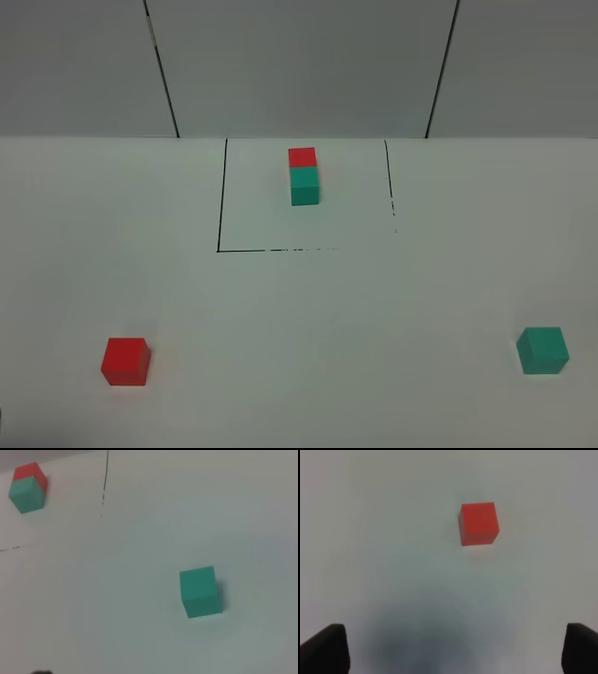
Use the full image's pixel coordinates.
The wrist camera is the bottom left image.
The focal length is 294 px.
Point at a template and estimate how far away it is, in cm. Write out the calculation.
Position in the image: (27, 488)
Endpoints: (8, 493), (47, 482)
Span in the image = √((47 − 8)² + (493 − 482)²) = 41 px
Real span ≈ 7.5 cm
Depth = focal length × real span / span in the image = 294 × 7.5 / 41 = 53.8 cm
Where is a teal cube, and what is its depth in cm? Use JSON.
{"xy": [199, 592], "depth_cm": 34.6}
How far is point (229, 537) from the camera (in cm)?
42.5
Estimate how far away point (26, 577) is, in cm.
46.3
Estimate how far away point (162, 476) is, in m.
0.524
